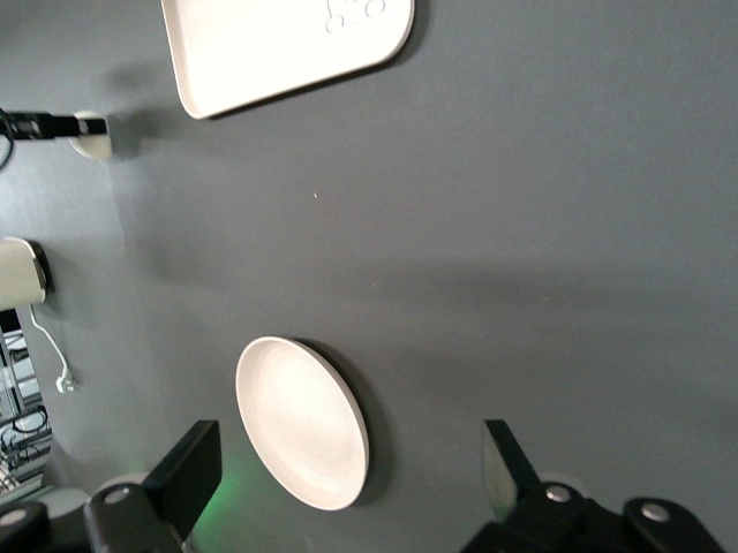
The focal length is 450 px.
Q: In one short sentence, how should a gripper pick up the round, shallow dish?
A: Grip it gently by the rim and keep it level.
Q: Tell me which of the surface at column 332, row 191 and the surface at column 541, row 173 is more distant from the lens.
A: the surface at column 332, row 191
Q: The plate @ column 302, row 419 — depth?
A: about 50.1 centimetres
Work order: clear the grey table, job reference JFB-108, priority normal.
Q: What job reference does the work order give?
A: JFB-108
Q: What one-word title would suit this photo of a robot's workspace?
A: Tableware
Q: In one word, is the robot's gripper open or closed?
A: Open
